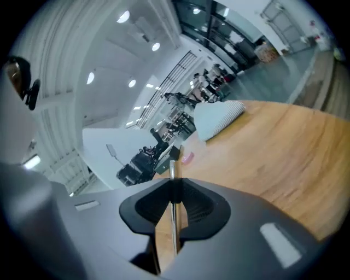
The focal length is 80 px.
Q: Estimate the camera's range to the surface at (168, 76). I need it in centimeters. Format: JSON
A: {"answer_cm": 510.1}
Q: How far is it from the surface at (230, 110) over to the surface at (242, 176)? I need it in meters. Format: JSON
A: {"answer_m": 0.264}
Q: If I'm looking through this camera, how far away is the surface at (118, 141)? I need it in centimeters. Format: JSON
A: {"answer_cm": 313.3}
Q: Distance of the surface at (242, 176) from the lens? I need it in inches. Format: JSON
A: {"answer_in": 5.8}
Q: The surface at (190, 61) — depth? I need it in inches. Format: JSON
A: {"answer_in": 168.6}
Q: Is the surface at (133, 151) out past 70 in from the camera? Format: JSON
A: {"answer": true}
